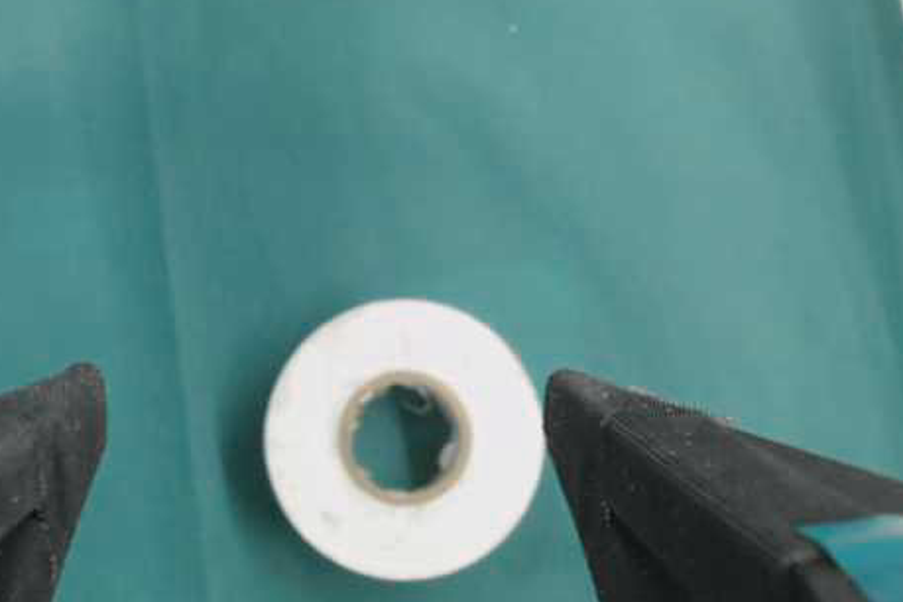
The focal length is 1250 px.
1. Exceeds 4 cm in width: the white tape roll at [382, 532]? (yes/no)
Yes
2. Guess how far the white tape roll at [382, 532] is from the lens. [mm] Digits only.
341
